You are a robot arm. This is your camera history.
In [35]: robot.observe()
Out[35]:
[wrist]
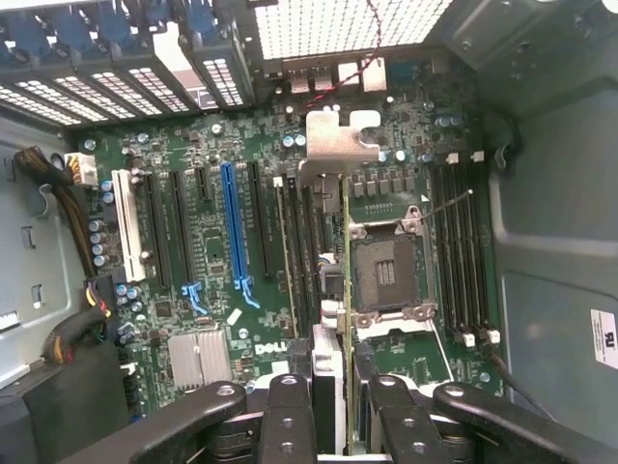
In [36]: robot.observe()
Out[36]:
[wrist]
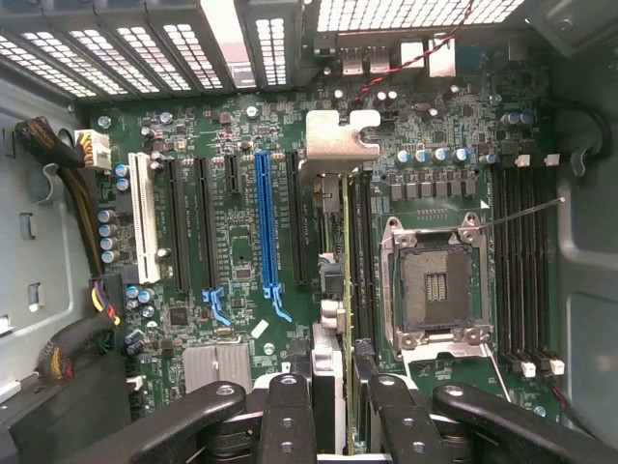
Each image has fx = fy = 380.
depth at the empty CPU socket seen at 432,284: 26.8cm.
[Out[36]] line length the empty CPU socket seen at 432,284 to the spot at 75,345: 22.3cm.
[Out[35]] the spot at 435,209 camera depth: 30.5cm.
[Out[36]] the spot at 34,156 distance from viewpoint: 21.0cm.
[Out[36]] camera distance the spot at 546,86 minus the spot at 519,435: 18.3cm.
